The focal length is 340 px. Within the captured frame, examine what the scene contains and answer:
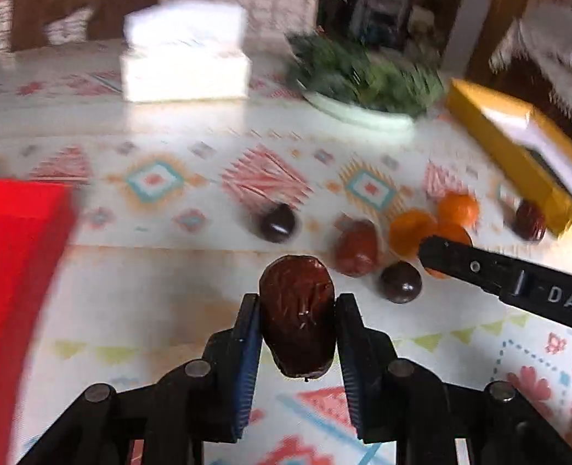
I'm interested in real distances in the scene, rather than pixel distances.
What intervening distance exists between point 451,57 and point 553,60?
5.591ft

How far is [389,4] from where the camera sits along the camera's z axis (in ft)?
9.945

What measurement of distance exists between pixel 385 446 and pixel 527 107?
64.0 cm

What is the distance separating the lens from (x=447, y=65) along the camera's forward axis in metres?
2.588

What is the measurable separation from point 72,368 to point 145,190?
145 millimetres

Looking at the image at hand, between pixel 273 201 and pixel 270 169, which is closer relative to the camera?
pixel 273 201

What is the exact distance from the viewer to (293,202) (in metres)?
0.260

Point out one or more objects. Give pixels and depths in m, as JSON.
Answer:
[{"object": "patterned tablecloth", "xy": [170, 285], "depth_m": 0.193}, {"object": "wrinkled dark-red dried date", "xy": [299, 321], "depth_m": 0.103}]

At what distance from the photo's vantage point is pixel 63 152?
0.854ft

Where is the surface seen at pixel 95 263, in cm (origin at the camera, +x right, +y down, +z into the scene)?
(-12.2, 2.1, 19.2)

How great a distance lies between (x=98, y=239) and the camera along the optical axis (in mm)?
205

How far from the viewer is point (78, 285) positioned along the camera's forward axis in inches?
7.03

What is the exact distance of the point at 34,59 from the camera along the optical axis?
16.65 inches

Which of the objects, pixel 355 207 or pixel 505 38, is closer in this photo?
pixel 355 207

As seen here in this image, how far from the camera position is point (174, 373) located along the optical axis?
77 mm

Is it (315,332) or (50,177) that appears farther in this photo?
(50,177)

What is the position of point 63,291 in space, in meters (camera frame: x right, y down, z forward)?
(-0.137, 0.038, 0.173)

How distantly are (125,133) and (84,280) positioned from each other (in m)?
0.169
